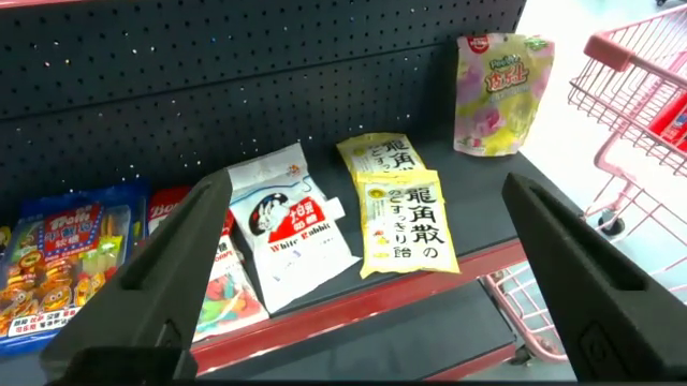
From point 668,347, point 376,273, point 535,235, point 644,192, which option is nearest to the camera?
point 668,347

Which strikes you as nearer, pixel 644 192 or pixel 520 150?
pixel 520 150

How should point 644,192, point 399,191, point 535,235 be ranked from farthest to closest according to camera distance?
point 644,192 → point 399,191 → point 535,235

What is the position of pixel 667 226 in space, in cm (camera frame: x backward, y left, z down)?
(-90.9, -82.9, 6.7)

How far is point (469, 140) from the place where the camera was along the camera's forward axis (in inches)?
24.96

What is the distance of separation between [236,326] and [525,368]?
789 millimetres

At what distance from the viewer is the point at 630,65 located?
1.625 ft

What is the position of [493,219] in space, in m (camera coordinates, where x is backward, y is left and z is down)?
(-0.555, -0.234, 0.030)

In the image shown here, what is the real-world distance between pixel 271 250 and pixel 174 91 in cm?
26.1

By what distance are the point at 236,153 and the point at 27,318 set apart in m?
0.34

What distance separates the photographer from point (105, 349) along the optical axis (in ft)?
0.21

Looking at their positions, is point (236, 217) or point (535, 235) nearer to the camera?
point (535, 235)

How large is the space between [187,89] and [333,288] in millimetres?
344

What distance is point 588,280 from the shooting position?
85mm

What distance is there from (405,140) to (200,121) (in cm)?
34.7

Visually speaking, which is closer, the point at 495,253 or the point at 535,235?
the point at 535,235

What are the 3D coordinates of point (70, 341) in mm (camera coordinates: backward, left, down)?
(-66, 51, 26)

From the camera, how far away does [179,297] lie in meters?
0.09

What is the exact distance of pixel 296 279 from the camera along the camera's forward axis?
0.46m

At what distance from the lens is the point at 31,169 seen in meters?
0.50

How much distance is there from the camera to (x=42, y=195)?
0.53m

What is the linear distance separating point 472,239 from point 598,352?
46.6cm

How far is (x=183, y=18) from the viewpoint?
1.428 feet
